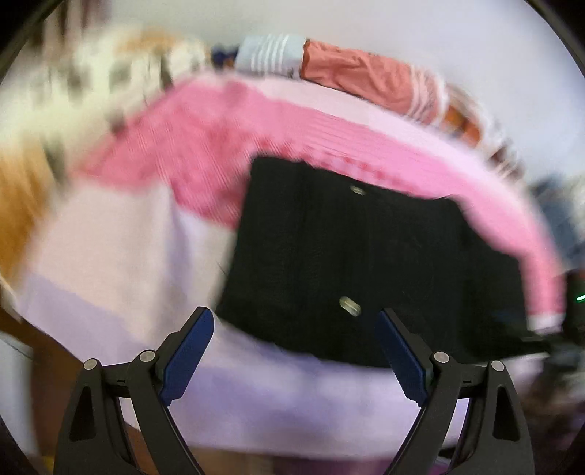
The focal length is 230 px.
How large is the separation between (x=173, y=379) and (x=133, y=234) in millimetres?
169

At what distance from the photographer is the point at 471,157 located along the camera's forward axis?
0.454m

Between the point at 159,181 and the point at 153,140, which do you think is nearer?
the point at 159,181

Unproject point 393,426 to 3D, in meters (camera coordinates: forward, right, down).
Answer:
(0.140, 0.091, 0.163)

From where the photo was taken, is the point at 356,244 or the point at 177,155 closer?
the point at 356,244

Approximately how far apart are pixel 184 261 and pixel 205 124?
20.8cm

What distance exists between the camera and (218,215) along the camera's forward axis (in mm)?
209

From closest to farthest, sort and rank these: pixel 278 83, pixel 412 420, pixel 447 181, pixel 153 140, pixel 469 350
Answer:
pixel 412 420 < pixel 469 350 < pixel 153 140 < pixel 447 181 < pixel 278 83

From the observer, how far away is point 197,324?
9.9cm

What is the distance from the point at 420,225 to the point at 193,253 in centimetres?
24.2

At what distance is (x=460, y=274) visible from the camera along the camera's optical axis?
0.225 m

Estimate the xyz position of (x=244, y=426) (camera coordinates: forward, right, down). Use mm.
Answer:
(126, -37, 136)

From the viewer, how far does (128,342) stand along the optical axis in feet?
0.439

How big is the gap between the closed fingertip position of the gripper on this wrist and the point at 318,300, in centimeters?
3.3

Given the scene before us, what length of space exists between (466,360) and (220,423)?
0.255 m

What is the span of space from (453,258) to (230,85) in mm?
470

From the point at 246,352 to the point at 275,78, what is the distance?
52.0cm

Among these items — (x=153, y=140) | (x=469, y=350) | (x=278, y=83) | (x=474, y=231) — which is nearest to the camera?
(x=469, y=350)

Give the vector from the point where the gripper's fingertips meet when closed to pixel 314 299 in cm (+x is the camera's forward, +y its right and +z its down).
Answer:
(2.6, 1.5, 0.3)

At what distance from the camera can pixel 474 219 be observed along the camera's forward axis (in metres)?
0.309

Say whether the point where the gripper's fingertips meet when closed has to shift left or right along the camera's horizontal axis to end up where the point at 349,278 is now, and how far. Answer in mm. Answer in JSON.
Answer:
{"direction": "right", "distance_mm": 45}

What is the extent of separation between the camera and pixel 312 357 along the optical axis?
16.3 centimetres

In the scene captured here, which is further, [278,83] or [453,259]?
[278,83]

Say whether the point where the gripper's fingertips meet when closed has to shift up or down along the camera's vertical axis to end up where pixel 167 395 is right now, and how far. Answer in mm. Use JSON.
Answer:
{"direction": "down", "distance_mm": 20}

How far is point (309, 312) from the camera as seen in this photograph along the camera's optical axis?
151 mm

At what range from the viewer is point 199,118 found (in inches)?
10.38

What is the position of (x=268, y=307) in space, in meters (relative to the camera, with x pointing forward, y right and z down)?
(0.140, -0.015, 0.039)
